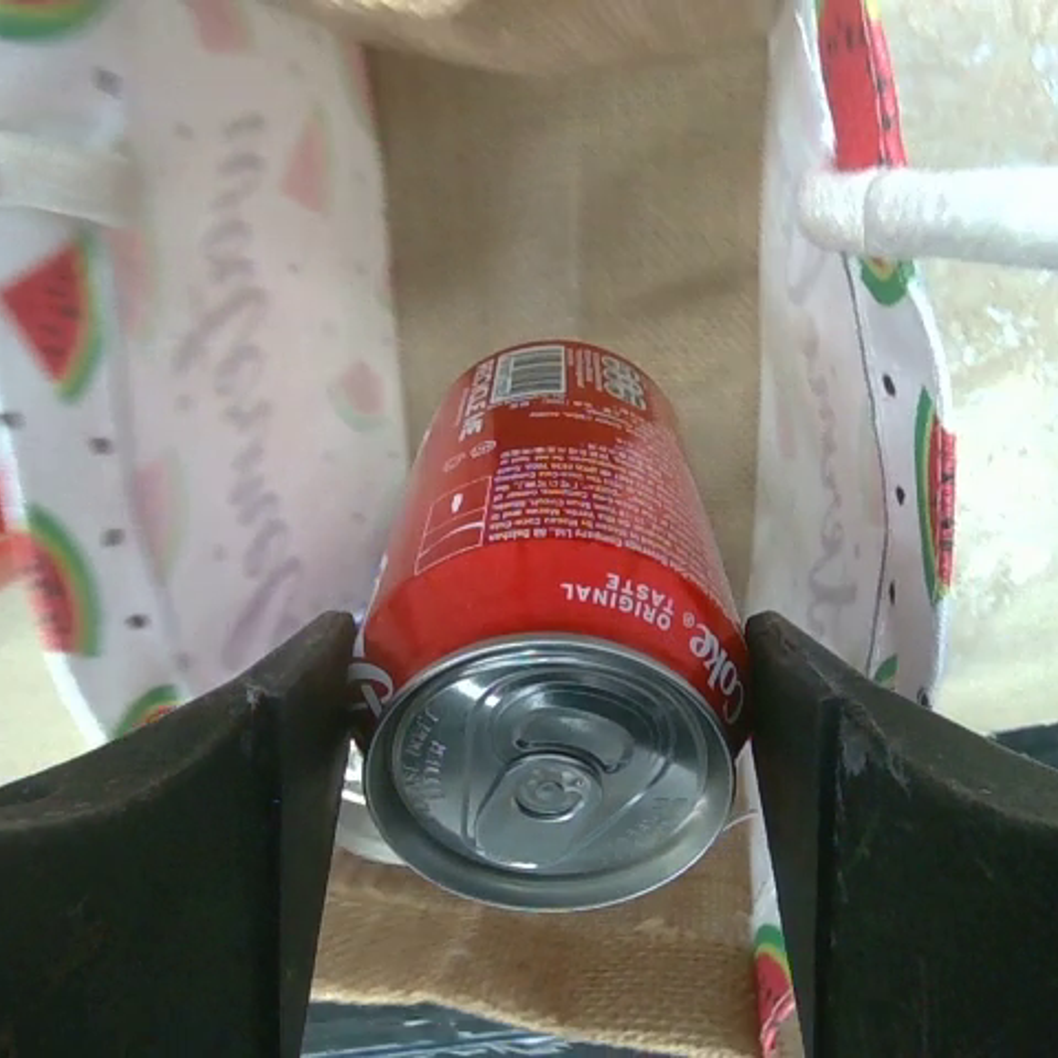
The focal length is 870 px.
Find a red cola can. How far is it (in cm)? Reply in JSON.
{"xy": [549, 673], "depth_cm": 11.4}
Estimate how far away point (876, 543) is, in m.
0.157
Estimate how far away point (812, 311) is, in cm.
17.9
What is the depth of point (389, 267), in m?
0.274
